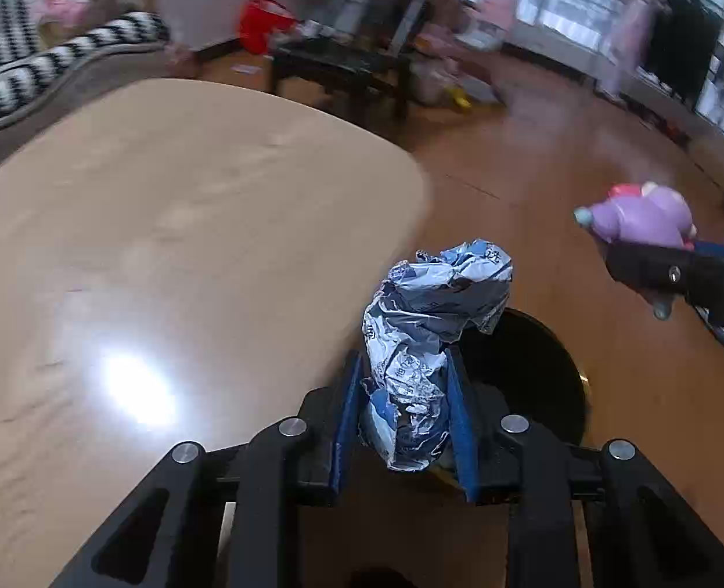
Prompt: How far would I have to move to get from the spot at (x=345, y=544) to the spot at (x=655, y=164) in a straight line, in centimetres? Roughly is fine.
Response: 228

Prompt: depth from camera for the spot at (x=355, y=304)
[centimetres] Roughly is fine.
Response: 19

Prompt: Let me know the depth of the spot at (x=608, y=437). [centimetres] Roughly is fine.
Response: 56

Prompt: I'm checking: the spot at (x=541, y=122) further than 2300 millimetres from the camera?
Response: No.

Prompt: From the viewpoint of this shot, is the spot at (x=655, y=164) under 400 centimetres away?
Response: Yes.

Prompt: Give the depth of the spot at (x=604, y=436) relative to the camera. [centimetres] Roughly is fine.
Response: 57

